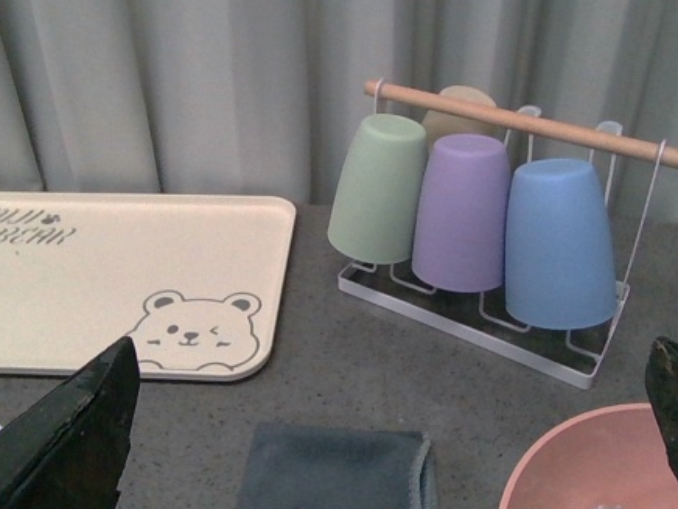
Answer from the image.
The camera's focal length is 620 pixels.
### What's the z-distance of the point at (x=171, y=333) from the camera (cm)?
~52.3 cm.

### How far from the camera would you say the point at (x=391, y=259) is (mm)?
~516 mm.

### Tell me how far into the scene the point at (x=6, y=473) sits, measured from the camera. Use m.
~0.071 m.

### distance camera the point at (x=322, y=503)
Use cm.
~38.7 cm.

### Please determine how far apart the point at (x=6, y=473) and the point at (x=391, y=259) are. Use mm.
~453 mm.

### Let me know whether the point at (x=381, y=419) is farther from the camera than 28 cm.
Yes.

